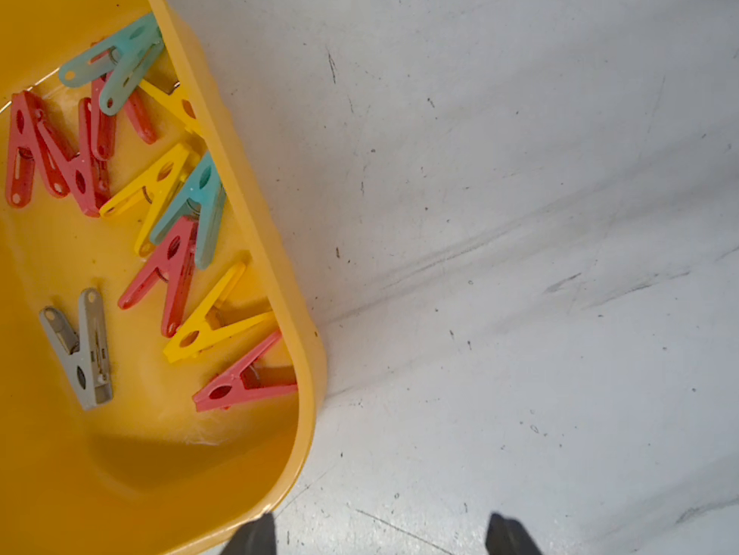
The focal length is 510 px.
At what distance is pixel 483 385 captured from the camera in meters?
0.237

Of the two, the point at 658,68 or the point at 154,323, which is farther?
the point at 154,323

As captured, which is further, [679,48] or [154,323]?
[154,323]

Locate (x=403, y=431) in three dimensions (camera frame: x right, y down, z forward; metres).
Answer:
(0.017, 0.068, 0.245)

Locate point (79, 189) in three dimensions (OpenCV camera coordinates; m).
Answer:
(-0.148, -0.042, 0.264)

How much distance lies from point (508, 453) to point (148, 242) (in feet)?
0.653

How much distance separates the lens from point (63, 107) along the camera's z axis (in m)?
0.277

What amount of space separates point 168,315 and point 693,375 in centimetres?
24.4

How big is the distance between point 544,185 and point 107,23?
0.776 feet

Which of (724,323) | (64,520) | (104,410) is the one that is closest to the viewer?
(724,323)

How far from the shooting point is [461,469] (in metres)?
0.240

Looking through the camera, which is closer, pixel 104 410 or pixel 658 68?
pixel 658 68

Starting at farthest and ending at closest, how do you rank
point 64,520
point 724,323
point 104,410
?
point 104,410 → point 64,520 → point 724,323

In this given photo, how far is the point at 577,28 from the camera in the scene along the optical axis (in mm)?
228

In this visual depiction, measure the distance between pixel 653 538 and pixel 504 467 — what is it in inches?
2.71

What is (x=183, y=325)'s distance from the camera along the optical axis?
263mm

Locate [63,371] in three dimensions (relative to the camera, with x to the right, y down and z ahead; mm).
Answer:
(-161, 46, 276)

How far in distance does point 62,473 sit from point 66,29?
208 millimetres

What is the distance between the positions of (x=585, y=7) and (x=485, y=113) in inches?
2.48

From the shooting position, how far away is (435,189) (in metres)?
0.241

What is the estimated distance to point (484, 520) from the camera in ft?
0.781

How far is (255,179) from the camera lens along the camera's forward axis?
0.243 m

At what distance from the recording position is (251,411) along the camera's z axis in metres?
0.256
